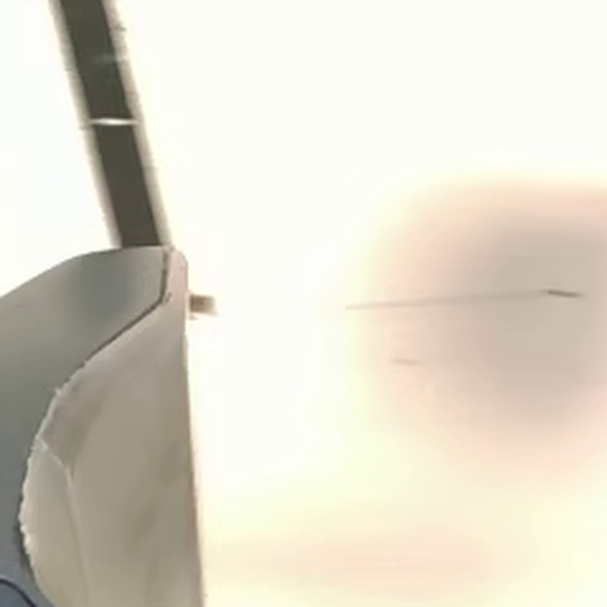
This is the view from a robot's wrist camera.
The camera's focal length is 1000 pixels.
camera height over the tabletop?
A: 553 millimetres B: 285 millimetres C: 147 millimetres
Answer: B
